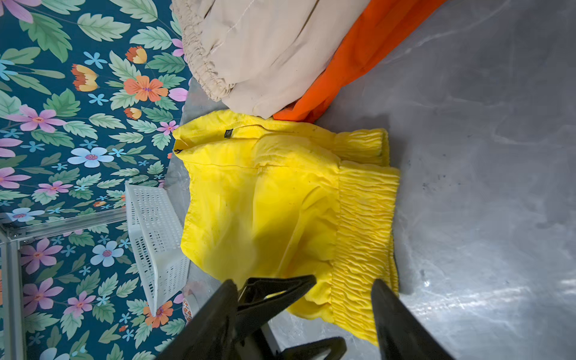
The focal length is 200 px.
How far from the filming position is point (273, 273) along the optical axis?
0.23 m

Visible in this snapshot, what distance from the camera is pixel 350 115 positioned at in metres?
0.21

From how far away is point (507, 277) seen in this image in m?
0.14

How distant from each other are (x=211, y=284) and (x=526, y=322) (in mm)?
597

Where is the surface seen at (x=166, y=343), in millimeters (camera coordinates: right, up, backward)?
(-491, -573, -728)

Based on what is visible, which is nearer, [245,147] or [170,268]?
[245,147]

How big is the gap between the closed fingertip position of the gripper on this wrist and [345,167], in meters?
0.10

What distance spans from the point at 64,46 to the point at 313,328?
607 millimetres

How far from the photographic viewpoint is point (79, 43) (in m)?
0.36

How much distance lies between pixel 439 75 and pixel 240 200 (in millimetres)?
287

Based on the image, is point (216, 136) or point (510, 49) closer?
point (510, 49)

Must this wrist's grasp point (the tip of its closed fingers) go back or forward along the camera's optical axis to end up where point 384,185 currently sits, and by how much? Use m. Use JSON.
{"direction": "forward", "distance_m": 0.066}

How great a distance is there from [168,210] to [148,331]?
0.43 meters

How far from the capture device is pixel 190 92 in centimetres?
47.9

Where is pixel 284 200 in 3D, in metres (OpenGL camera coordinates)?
(-0.017, -0.026, -0.214)

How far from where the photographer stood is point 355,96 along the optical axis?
204mm

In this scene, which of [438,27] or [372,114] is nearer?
[438,27]

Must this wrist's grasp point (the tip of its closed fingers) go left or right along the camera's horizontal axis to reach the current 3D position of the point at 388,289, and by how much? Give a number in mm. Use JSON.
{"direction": "right", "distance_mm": 37}

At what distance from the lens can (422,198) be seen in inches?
6.86

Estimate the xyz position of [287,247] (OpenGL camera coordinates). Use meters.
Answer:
(-0.015, -0.073, -0.217)

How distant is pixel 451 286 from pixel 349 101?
0.589ft

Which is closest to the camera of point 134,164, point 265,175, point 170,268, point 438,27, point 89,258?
point 438,27

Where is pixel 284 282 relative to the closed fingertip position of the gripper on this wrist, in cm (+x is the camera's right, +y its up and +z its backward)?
(-1.5, -5.1, -10.7)

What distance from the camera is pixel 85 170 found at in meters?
0.58

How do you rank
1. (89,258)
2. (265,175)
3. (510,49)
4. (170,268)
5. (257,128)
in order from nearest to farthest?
(510,49)
(265,175)
(257,128)
(170,268)
(89,258)

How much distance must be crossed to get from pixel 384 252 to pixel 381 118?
0.11 metres

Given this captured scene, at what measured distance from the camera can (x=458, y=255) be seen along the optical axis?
16.2 cm
